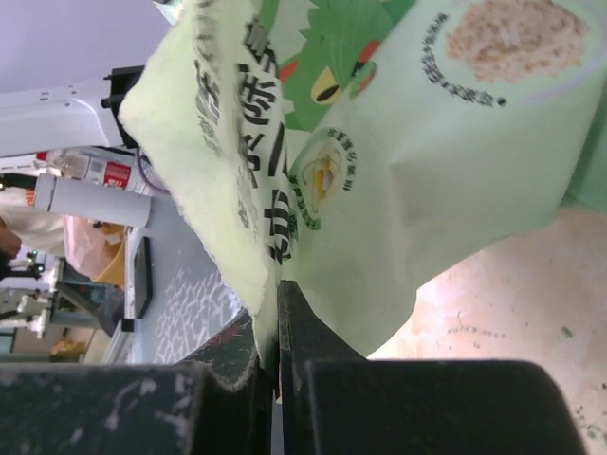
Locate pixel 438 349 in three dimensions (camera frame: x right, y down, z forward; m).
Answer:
(0.075, 0.068, 0.229)

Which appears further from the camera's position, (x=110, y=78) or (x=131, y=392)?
(x=110, y=78)

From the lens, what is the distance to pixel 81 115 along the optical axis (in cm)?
41.4

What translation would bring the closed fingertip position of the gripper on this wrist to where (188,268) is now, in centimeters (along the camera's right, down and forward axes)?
(-15.8, 3.8, 43.6)

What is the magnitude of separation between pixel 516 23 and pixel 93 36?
0.698 meters

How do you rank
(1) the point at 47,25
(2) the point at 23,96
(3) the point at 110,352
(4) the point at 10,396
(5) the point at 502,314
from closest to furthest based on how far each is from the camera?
(4) the point at 10,396 → (5) the point at 502,314 → (2) the point at 23,96 → (1) the point at 47,25 → (3) the point at 110,352

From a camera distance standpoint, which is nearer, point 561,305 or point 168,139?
point 168,139

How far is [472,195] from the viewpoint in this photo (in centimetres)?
17.5

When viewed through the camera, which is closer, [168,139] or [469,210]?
[168,139]

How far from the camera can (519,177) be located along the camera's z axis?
17.2cm

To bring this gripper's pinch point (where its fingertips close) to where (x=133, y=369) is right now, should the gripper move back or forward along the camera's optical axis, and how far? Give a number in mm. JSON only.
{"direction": "back", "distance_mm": 116}

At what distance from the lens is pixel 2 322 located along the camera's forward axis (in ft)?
9.786

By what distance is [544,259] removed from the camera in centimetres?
19.0

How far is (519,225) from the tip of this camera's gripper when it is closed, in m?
0.111

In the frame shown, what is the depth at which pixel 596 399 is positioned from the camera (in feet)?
0.541

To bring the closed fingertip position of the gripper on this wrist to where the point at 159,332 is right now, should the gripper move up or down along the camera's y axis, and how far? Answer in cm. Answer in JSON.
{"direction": "down", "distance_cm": 14.5}

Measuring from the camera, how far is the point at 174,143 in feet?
0.322

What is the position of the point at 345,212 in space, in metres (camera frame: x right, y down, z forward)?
(0.016, -0.006, 0.157)

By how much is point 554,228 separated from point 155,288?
0.650 meters

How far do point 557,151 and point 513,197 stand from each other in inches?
0.96

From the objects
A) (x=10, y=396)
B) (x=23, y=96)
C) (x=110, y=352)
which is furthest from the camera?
(x=110, y=352)

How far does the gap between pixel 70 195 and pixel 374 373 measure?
2.757ft

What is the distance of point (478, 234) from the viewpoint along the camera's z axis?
184mm

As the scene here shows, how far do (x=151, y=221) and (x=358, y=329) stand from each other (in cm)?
74.9

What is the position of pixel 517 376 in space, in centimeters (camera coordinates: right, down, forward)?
(1.8, 1.2, 3.4)

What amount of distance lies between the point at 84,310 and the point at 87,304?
0.283 feet

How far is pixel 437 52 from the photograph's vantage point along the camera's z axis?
178mm
